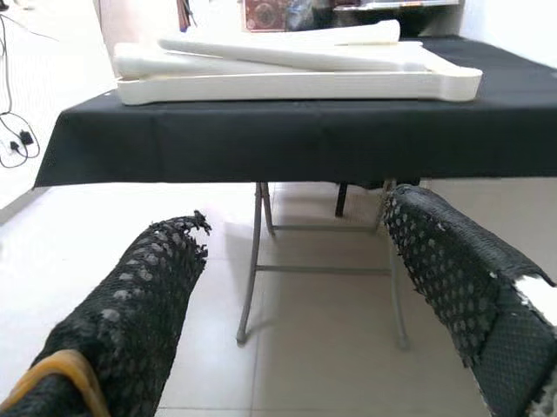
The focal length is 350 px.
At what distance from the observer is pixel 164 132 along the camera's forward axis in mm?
465

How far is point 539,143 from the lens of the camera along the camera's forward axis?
43.3 cm

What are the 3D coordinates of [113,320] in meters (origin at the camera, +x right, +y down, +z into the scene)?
(-0.033, 0.023, 0.068)

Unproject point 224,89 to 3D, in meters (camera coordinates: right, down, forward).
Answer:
(-0.080, -0.159, 0.487)

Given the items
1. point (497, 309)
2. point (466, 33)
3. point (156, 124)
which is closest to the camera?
point (497, 309)

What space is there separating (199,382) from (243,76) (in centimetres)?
74.6

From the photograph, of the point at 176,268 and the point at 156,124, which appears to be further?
the point at 156,124

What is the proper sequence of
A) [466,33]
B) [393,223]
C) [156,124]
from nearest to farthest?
1. [393,223]
2. [156,124]
3. [466,33]

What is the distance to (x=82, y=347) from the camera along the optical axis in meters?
0.070

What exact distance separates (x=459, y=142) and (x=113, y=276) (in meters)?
0.457

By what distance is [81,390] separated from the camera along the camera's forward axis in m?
0.067

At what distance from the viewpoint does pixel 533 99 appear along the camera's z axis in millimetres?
454

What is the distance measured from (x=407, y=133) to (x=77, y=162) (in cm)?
44.6

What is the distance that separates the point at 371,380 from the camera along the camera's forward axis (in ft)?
2.799

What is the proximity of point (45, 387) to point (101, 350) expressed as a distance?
1.1 centimetres

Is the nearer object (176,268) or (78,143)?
(176,268)

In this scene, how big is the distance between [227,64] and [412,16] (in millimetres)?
849

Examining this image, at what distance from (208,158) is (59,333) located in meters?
0.410

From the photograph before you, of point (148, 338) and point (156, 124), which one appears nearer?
point (148, 338)

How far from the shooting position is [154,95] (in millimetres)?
495

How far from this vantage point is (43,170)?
1.599ft

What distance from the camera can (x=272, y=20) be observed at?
144.0 cm

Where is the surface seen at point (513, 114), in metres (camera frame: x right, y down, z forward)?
(0.280, -0.109, 0.426)
